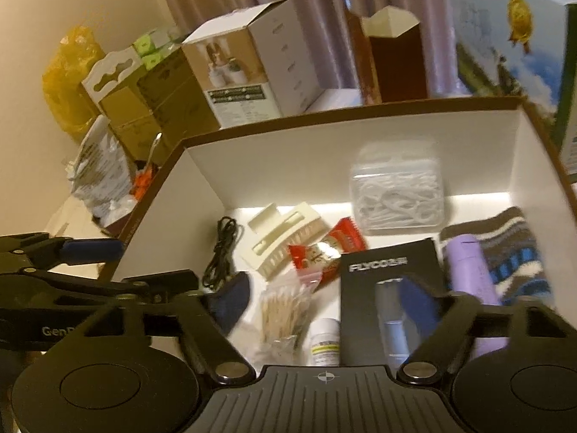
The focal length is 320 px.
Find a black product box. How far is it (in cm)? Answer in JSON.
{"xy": [382, 267], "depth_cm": 23.7}
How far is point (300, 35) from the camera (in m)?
0.47
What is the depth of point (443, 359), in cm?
6.0
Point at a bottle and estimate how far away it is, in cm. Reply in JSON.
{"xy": [325, 330], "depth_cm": 23.7}
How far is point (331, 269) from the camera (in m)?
0.28
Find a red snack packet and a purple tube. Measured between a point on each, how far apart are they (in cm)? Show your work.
Red snack packet: pixel (344, 238), depth: about 29.1 cm
Purple tube: pixel (470, 276), depth: about 21.6 cm
Gap in the image plane: about 9.3 cm
Depth gap = 29.1 - 21.6 = 7.5 cm
Distance = sqrt(gap in the image plane^2 + depth gap^2) = sqrt(9.3^2 + 7.5^2) = 11.9 cm
